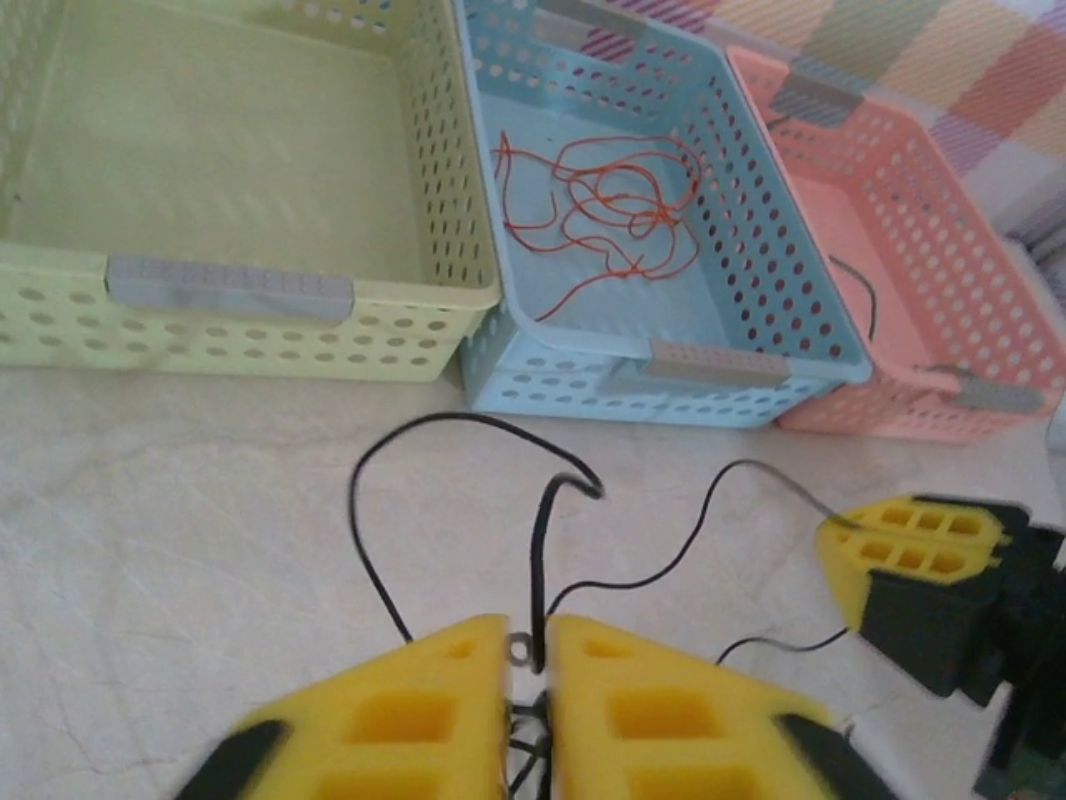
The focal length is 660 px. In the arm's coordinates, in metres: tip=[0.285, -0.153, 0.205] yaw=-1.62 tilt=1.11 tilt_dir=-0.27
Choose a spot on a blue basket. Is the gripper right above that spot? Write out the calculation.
Blue basket: at (768, 337)
Going straight down, the gripper lands at: (321, 775)
Error right in the picture: about 0.225 m
Error up in the picture: about 0.238 m
Picture right, in the arm's axes = (cos(yaw), sin(yaw)) = (cos(-1.62), sin(-1.62)) = (-0.049, -0.999)
Picture up, in the arm's axes = (-sin(yaw), cos(yaw)) = (0.999, -0.049)
Move = error right * picture right + error up * picture up = 0.225 * (-0.049, -0.999) + 0.238 * (0.999, -0.049) = (0.227, -0.236) m
New position = tip + move = (0.285, -0.153) + (0.227, -0.236) = (0.512, -0.389) m
Distance to move = sqrt(0.227^2 + (-0.236)^2) = 0.327 m
Lined up (within 0.02 m)? 0.327 >= 0.02, so no
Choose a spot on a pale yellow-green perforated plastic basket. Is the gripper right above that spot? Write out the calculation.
Pale yellow-green perforated plastic basket: at (242, 190)
Going straight down, the gripper lands at: (321, 775)
Error right in the picture: about -0.087 m
Error up in the picture: about 0.268 m
Picture right, in the arm's axes = (cos(yaw), sin(yaw)) = (cos(-1.62), sin(-1.62)) = (-0.049, -0.999)
Picture up, in the arm's axes = (-sin(yaw), cos(yaw)) = (0.999, -0.049)
Move = error right * picture right + error up * picture up = -0.087 * (-0.049, -0.999) + 0.268 * (0.999, -0.049) = (0.272, 0.074) m
New position = tip + move = (0.285, -0.153) + (0.272, 0.074) = (0.557, -0.079) m
Distance to move = sqrt(0.272^2 + 0.074^2) = 0.282 m
Lined up (within 0.02 m)? 0.282 >= 0.02, so no
